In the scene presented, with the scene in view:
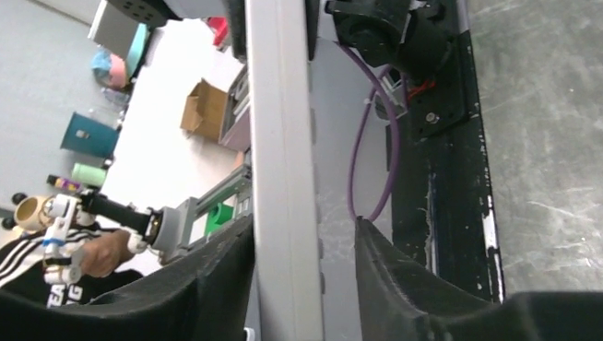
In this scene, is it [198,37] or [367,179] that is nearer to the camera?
[367,179]

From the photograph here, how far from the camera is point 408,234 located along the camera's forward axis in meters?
0.407

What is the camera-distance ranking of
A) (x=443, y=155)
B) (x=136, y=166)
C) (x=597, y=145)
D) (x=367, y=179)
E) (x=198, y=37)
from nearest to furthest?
(x=597, y=145) < (x=443, y=155) < (x=367, y=179) < (x=136, y=166) < (x=198, y=37)

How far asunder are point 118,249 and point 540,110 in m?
0.975

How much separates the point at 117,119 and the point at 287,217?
3127mm

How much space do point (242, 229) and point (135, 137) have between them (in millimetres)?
2882

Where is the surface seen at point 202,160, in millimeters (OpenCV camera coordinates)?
(-711, -69, 2925)

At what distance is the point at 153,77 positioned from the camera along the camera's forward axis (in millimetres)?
2997

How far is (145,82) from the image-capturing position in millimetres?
2959

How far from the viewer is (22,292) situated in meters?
0.874

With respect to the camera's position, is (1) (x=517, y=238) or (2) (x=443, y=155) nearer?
(1) (x=517, y=238)

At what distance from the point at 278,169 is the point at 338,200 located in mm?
421

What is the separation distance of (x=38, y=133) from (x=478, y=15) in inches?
116.09

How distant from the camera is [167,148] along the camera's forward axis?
9.334ft

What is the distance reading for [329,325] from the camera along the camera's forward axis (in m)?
0.469

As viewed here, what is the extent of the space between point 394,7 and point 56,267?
0.916 meters

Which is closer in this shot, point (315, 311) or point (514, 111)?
point (315, 311)

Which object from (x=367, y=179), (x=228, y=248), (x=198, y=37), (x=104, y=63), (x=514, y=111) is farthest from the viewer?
(x=198, y=37)

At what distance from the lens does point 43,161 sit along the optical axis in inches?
104.36

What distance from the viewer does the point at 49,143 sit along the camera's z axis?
2691mm

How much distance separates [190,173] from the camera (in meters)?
2.855

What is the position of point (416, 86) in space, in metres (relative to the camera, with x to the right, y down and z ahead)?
(0.135, -0.099, 0.463)

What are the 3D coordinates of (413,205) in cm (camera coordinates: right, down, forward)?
(11.8, 3.6, 41.6)
